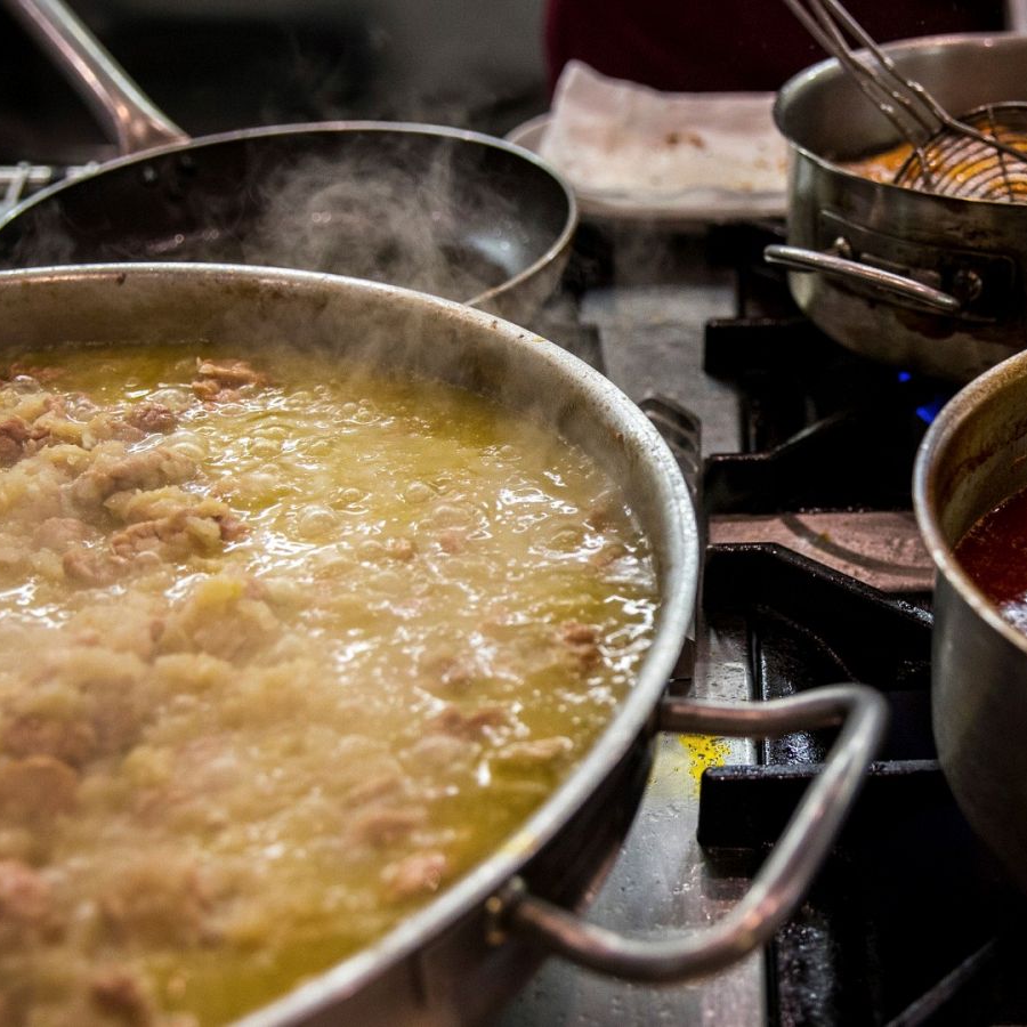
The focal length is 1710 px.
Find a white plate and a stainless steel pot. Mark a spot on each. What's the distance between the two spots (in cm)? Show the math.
White plate: at (660, 201), depth ~ 101.7 cm
Stainless steel pot: at (1019, 249), depth ~ 74.6 cm
Offset in the image plane ~ 18.6 cm
Depth offset = 101.7 - 74.6 = 27.1 cm
Distance = sqrt(offset in the image plane**2 + depth offset**2) = sqrt(18.6**2 + 27.1**2) = 32.9 cm
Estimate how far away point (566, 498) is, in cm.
65.5
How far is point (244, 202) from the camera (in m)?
0.911
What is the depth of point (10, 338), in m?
0.732
